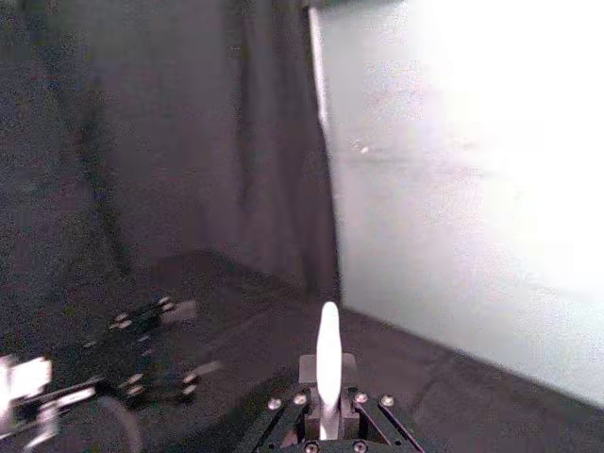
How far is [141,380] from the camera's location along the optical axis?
30.1 cm

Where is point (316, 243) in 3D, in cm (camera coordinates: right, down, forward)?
(3.7, 3.9, 91.3)

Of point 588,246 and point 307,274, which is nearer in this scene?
point 588,246

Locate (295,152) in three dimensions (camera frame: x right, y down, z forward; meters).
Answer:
(-0.012, -0.170, 0.847)

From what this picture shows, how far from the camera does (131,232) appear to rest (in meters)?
0.76

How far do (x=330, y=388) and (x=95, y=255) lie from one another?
0.72 metres

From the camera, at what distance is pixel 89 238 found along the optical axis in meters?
0.71

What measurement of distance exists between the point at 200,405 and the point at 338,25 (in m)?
0.73

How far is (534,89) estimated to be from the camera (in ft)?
1.85

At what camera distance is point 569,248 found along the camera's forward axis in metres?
0.60

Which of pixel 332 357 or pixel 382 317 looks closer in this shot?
pixel 332 357

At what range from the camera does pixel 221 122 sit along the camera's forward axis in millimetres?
781

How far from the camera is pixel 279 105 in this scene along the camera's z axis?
0.81m

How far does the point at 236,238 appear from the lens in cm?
87.8

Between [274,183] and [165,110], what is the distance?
279 millimetres

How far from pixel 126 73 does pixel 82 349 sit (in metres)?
0.54

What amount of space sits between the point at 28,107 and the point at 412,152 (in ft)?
2.24

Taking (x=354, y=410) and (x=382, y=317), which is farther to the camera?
(x=382, y=317)

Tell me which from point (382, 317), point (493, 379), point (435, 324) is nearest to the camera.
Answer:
point (493, 379)

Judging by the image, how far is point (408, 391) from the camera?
0.40 metres

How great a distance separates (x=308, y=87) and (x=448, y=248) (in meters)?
0.45

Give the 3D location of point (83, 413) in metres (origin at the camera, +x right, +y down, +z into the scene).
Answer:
(-0.248, 0.213, 0.419)

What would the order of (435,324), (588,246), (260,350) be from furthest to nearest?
(435,324), (588,246), (260,350)
